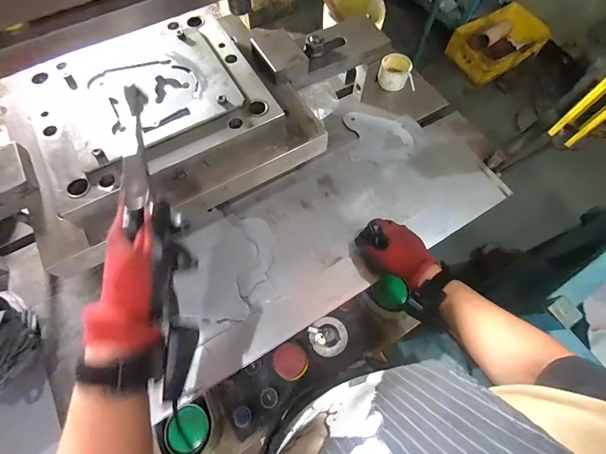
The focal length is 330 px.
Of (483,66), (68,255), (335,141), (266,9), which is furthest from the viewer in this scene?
(483,66)

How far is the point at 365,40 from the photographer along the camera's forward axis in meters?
0.611

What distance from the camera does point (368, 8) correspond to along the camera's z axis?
733 mm

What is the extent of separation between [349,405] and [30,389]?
0.532m

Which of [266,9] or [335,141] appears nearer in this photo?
[335,141]

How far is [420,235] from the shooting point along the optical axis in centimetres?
62.1

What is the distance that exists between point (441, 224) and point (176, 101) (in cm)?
50.8

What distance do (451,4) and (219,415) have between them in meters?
2.580

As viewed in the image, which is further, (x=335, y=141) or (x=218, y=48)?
(x=335, y=141)

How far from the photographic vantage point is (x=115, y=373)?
0.273 m

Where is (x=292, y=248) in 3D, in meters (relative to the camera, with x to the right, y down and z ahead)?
(-0.019, 0.036, 0.596)

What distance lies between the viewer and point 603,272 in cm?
73.1

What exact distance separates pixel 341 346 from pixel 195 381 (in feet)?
0.830

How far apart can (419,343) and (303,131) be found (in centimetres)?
42.8

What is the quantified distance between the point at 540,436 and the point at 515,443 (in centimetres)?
1.5

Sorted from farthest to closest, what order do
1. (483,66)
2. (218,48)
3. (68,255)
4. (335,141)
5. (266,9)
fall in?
(483,66)
(266,9)
(335,141)
(218,48)
(68,255)

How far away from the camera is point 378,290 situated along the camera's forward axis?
625 millimetres

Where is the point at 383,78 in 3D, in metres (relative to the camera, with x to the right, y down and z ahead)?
(0.185, -0.341, 0.734)

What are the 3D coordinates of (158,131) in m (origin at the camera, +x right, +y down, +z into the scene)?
(-0.201, -0.135, 0.450)

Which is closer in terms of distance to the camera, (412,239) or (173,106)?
(173,106)

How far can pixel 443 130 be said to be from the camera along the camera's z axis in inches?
27.93

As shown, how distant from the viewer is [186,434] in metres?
0.592

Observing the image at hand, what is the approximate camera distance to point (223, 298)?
55.4 centimetres
